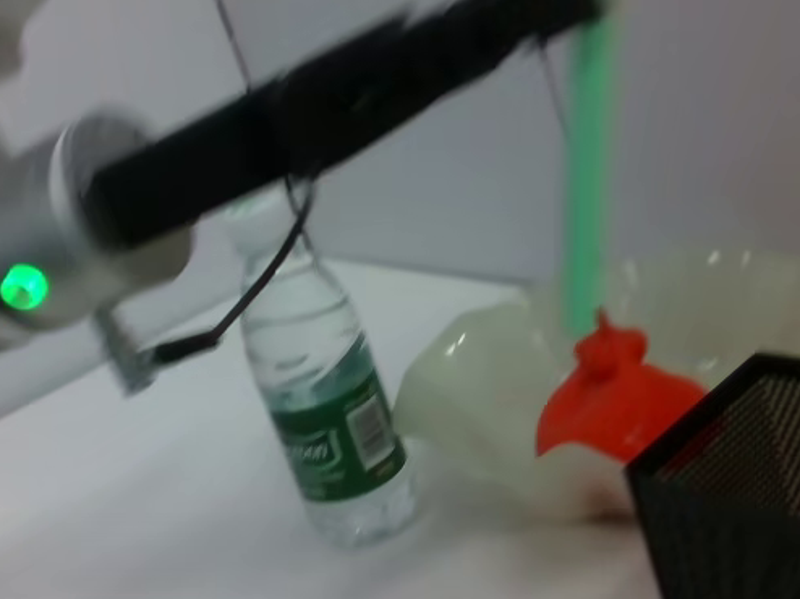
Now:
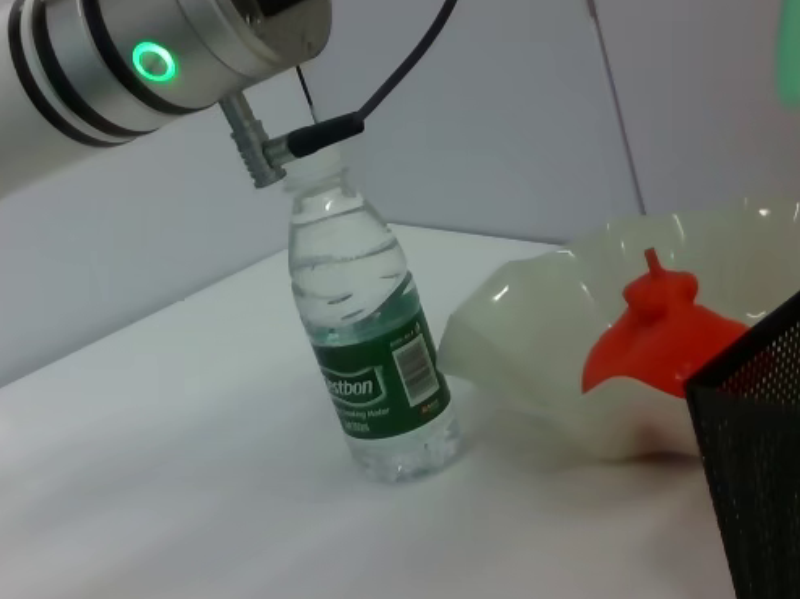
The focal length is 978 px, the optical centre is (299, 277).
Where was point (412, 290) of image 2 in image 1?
[365, 348]
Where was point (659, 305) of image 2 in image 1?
[609, 364]
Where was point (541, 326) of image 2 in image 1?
[496, 379]
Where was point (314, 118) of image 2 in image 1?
hidden
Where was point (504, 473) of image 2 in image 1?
[460, 534]
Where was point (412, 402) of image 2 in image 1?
[366, 465]
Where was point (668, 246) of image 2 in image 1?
[621, 294]
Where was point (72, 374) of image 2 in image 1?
[29, 425]
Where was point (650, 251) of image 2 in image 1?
[599, 309]
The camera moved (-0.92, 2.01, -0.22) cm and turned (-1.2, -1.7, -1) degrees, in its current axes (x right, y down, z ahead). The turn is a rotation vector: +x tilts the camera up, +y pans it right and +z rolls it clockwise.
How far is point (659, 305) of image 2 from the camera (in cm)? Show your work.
Same point in image 1: (609, 364)
Lens distortion: small
Without the rotation = (609, 364) rotated by (1.2, 1.7, 1) degrees = (639, 350)
Parallax in y = 350 - 305 = 45 px
Pixels from centre = 350 - 277 = 73 px
Depth = (focal length * move down - pixels from centre * move ahead) / parallax = (978 * 2.01 - 73 * (-0.22)) / 45 = (1965.78 - (-16.06)) / 45 = 1981.84 / 45 = 44.0 cm
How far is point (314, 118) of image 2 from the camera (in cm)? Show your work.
Same point in image 1: hidden, so can't triangulate
Estimated depth: about 97.0 cm
